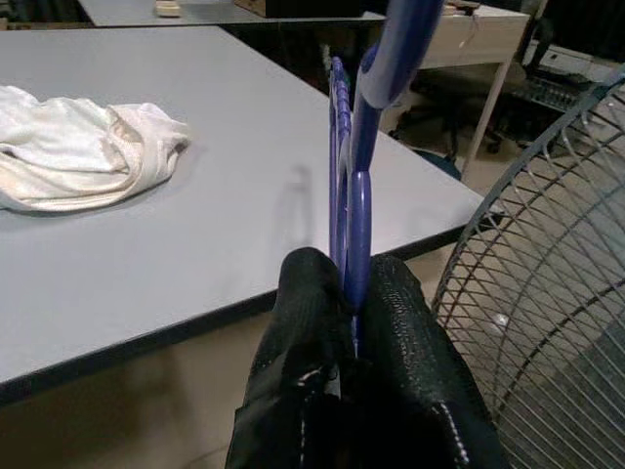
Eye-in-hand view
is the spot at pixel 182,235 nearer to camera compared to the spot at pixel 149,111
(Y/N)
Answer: Y.
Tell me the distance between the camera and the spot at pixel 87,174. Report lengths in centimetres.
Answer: 30.1
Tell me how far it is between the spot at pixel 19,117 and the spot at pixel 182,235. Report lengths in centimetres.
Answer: 19.9
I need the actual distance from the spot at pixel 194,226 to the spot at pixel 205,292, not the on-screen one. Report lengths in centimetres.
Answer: 6.3
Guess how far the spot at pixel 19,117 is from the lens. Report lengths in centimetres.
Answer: 32.6
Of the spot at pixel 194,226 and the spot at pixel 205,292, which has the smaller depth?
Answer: spot at pixel 205,292
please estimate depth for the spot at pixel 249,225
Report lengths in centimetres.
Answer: 27.6
